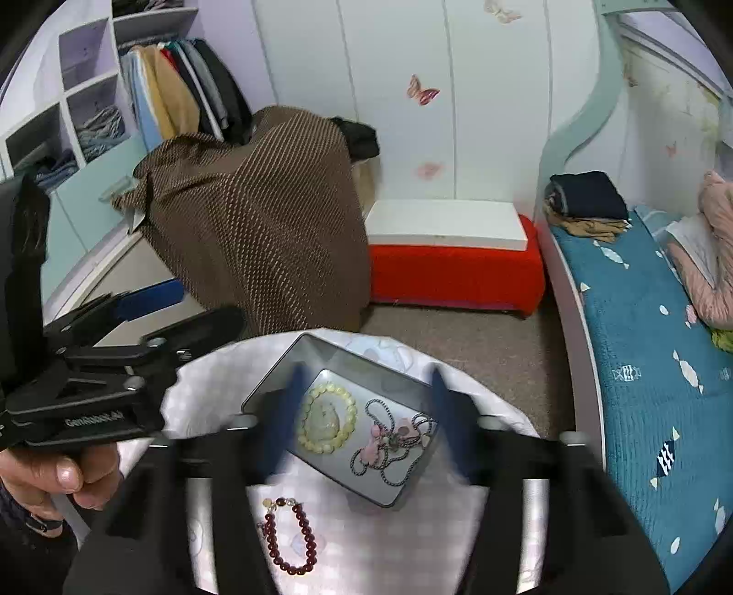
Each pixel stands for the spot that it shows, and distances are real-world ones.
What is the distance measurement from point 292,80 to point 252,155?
0.707 metres

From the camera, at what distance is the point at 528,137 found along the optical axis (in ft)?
2.836

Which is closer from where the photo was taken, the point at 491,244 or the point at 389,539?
the point at 389,539

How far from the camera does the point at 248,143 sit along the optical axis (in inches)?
37.05

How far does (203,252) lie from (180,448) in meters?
0.756

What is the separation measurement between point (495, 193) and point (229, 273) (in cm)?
108.8

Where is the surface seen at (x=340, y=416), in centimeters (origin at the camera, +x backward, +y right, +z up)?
(-25.4, -2.5, -11.3)

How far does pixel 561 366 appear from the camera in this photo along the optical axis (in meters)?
0.909

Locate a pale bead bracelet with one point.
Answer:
(326, 419)

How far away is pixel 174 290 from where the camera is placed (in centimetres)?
17.5

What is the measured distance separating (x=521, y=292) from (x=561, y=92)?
2.800ft

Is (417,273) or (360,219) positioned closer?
(360,219)

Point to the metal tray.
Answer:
(275, 385)

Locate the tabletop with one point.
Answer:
(367,549)

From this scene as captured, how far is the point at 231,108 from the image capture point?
2.801 ft

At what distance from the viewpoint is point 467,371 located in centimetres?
100.8

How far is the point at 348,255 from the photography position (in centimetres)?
92.1

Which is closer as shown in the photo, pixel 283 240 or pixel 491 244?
pixel 283 240

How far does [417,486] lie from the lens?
0.198 metres

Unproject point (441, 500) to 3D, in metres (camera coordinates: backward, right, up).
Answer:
(-0.185, 0.063, -0.167)

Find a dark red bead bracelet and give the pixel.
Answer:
(289, 536)
